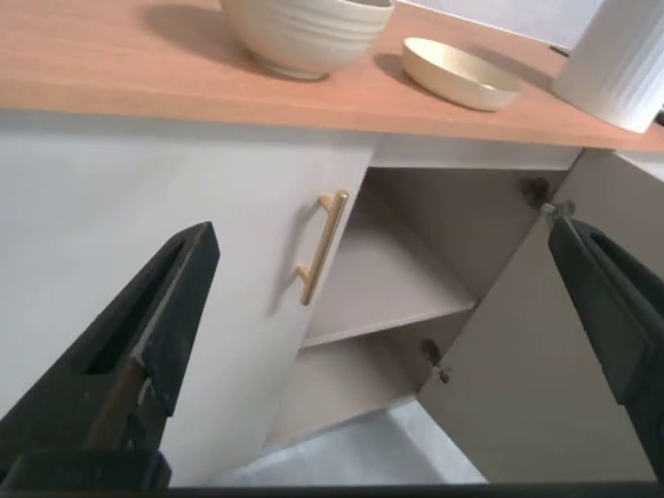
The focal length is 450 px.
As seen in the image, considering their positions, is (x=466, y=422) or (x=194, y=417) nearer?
(x=194, y=417)

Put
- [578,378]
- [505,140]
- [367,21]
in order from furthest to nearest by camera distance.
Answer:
1. [578,378]
2. [505,140]
3. [367,21]

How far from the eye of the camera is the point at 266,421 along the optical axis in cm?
69.9

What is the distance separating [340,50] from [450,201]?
1.882ft

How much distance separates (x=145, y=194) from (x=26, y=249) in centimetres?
9.0

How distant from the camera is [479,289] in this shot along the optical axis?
0.84 meters

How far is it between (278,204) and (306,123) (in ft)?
0.29

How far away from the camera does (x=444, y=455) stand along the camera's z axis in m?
1.04

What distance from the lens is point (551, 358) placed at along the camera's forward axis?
0.73 metres

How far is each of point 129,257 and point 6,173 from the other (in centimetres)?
10.7

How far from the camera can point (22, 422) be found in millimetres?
73

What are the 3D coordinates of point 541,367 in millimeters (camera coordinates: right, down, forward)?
(357, 201, 747)

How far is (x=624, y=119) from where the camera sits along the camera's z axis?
575 millimetres

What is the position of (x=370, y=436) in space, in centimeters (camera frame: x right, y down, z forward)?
(8.8, 43.0, 102.5)

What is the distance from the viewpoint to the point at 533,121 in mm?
490

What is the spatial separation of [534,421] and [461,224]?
1.230ft

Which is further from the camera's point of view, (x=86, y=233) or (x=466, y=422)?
(x=466, y=422)

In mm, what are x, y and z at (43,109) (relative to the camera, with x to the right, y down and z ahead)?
(-157, -76, 253)

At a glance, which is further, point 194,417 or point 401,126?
point 194,417

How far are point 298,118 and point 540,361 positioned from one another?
63.3 centimetres

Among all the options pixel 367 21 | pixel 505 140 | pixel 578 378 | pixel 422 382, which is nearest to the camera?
pixel 367 21

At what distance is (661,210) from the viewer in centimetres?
57.3

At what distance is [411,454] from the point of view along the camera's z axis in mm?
1021
